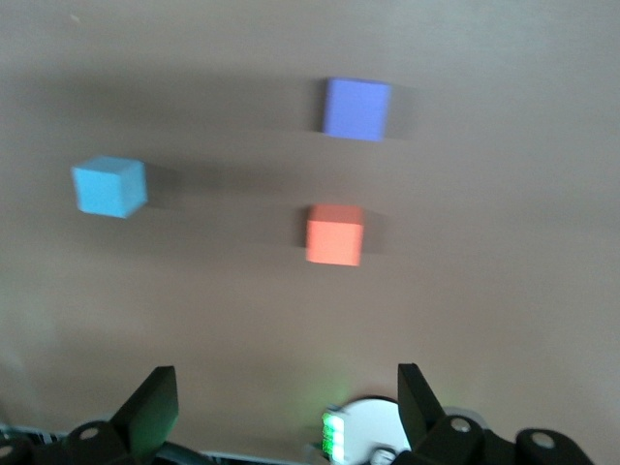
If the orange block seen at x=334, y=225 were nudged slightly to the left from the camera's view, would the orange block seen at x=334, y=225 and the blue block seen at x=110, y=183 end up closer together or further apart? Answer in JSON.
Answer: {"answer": "closer together"}
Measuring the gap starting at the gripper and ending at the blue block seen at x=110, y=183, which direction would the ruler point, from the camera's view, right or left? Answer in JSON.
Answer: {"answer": "left"}
